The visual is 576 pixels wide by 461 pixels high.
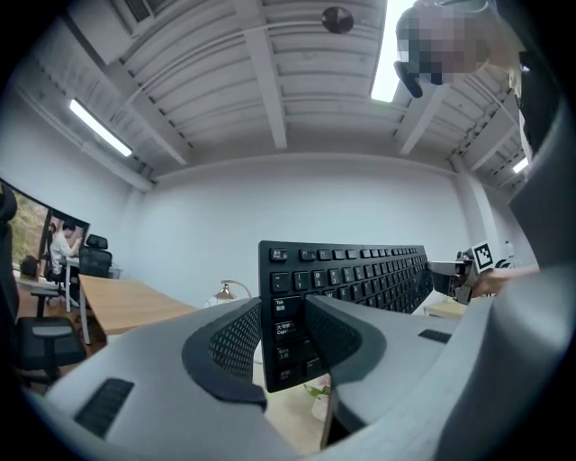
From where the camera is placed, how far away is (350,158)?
1.594 metres

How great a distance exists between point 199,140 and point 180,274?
6.736 ft

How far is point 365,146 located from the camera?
1.558 metres

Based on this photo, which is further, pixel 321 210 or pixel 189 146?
pixel 189 146

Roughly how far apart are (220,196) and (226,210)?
9.62 inches

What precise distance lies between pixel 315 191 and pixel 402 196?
113.3 cm

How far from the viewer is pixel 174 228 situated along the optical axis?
5.528 feet

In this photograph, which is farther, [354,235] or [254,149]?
[254,149]

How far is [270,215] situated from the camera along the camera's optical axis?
1.549 metres

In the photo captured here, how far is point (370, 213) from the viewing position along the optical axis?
4.584 feet

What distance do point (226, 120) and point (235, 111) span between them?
20.2cm

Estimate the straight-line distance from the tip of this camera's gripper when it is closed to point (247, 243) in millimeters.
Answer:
1476

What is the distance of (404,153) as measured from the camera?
1.432 m

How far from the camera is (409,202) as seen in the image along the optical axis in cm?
136.1

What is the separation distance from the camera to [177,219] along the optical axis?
1.718 m

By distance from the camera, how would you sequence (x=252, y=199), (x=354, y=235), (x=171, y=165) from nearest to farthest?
(x=354, y=235) → (x=252, y=199) → (x=171, y=165)

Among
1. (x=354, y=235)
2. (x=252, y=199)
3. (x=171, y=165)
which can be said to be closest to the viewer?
(x=354, y=235)

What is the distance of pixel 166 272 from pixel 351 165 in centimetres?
295.0

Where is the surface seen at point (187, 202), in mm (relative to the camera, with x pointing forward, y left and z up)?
(1775, 1537, 430)

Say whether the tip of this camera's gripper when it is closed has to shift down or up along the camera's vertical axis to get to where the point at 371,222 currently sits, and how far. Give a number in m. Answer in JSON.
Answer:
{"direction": "up", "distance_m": 0.136}

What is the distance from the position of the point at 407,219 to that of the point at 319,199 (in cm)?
109.8

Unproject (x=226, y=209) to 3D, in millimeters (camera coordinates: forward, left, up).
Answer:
(1653, 801, 271)

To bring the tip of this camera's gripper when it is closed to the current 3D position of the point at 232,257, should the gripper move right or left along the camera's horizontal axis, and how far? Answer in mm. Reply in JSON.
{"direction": "left", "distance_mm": 649}

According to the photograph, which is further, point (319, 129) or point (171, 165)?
point (171, 165)

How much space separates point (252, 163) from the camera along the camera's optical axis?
178.6cm

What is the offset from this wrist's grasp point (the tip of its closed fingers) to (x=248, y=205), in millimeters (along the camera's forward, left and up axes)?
(1510, 495, 356)

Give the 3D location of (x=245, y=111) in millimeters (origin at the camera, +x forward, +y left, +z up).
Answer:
(1368, 553, 1530)
